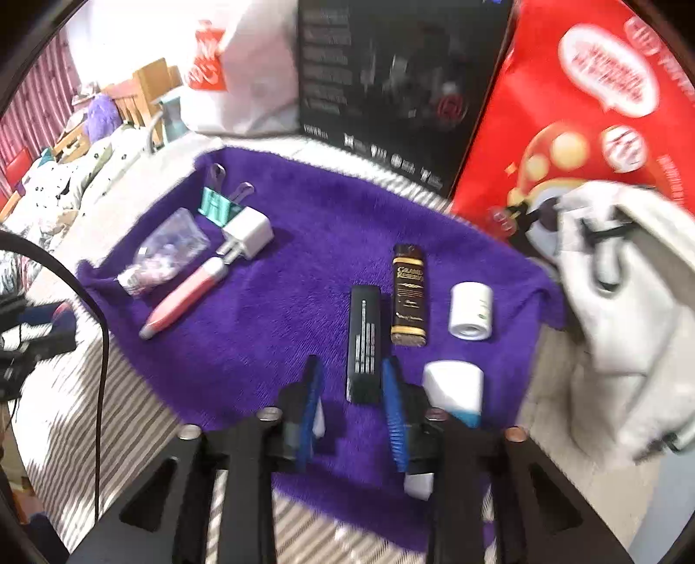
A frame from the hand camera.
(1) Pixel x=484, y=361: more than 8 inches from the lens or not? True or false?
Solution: false
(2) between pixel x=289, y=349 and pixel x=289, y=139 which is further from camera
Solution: pixel x=289, y=139
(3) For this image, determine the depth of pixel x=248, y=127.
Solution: 11.1 inches
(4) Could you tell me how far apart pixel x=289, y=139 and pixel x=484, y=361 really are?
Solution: 13.2 inches
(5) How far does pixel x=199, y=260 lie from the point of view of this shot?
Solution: 7.8 inches
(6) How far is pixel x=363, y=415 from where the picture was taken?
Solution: 6.0 inches
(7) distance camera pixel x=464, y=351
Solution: 6.8 inches
